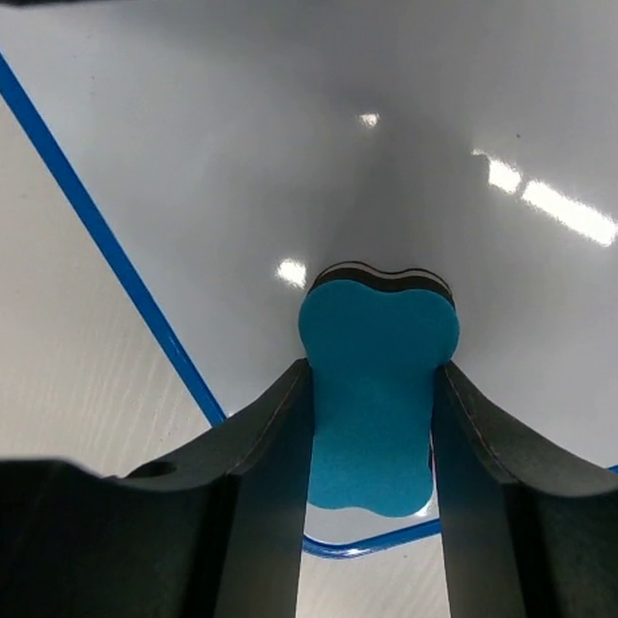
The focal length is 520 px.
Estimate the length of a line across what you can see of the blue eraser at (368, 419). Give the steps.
True size: about 6.9 cm
Endpoints: (358, 506), (385, 272)
Size in pixels = sqrt((385 - 358)^2 + (506 - 272)^2) = 236 px
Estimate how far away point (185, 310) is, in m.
0.155
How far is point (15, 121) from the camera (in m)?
0.138
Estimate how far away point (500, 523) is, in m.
0.066
